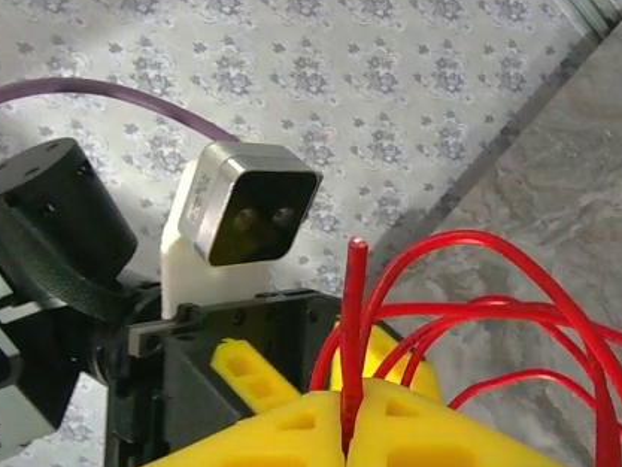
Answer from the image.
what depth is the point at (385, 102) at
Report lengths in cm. 69.5 cm or so.
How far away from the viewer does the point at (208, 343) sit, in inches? The point at (208, 343) sits about 7.8 in away.
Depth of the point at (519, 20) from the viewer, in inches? About 27.2 in.
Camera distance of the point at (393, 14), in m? That's 0.659 m.
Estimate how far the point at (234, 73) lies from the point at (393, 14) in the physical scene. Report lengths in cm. Estimated: 19.6 cm.
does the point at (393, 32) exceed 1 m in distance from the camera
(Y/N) N.
